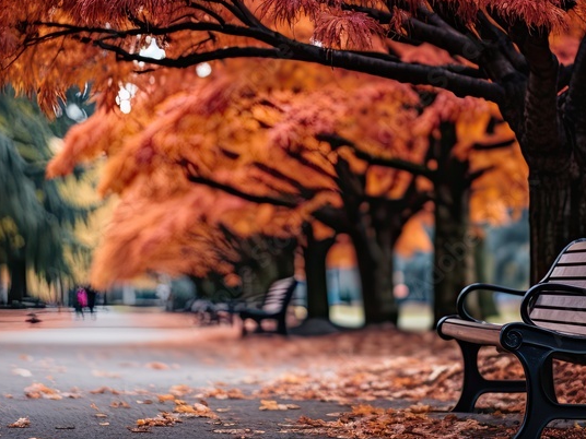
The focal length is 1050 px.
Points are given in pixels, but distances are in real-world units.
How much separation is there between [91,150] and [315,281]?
34.4 feet

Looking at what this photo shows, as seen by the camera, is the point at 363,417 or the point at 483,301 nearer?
the point at 363,417

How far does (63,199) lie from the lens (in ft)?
80.7

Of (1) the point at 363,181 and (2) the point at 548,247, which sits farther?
(1) the point at 363,181

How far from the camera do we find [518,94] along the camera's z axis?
852cm

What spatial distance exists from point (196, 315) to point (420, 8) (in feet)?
76.5

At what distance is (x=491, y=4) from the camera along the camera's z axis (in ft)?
21.6

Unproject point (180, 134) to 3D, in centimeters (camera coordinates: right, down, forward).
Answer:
(-160, -121, 1517)

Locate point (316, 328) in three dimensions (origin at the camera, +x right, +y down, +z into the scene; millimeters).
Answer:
(468, 2150, 20824)

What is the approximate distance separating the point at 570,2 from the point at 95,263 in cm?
2461

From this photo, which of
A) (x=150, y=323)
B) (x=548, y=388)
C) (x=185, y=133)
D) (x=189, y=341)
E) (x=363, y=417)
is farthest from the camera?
(x=150, y=323)

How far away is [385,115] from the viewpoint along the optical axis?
16820mm

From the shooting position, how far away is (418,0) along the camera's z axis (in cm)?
684

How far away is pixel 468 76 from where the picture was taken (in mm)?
8664

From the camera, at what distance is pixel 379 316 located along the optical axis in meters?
21.3

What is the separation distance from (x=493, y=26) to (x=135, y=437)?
4582 mm

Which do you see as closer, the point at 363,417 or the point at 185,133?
the point at 363,417

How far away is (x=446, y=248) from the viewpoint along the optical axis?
17.4m

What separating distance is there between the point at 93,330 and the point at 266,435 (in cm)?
1895

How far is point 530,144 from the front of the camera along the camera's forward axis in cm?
850

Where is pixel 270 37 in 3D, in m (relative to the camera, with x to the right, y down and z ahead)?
(-0.17, -1.42, 8.21)

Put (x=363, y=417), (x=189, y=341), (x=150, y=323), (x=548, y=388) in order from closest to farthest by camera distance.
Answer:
(x=548, y=388) < (x=363, y=417) < (x=189, y=341) < (x=150, y=323)

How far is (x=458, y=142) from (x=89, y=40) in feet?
33.1
